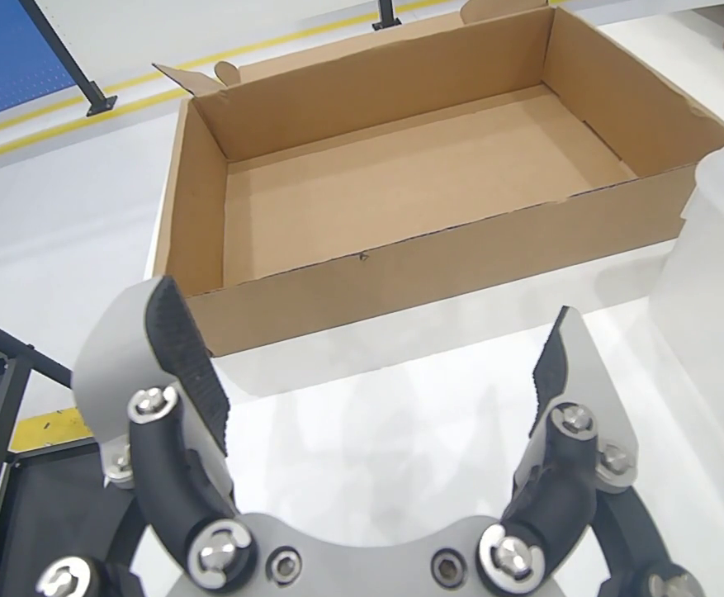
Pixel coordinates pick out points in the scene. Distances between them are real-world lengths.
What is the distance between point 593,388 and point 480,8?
46.8 cm

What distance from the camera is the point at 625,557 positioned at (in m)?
0.075

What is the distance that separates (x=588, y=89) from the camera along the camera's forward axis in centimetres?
32.0

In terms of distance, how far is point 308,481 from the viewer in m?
0.200

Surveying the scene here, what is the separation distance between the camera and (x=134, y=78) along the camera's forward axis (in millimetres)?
1571

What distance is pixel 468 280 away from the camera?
241 mm

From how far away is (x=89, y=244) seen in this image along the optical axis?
1067 mm

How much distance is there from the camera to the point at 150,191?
1.177 metres

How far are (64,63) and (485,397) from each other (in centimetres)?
198.9

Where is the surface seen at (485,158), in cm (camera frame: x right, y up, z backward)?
(10.1, 11.5, -32.8)

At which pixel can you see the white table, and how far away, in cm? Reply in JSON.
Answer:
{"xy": [387, 433], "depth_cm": 20.9}

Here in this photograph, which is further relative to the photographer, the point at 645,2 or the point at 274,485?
the point at 645,2

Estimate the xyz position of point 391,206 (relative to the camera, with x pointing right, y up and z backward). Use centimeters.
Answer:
(2.3, 7.1, -31.0)

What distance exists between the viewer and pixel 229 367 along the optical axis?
24.3 centimetres

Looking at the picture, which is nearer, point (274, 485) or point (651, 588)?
point (651, 588)

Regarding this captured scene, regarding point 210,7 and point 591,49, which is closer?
point 591,49

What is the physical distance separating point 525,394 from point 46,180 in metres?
1.671

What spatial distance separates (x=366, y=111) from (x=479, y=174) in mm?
118
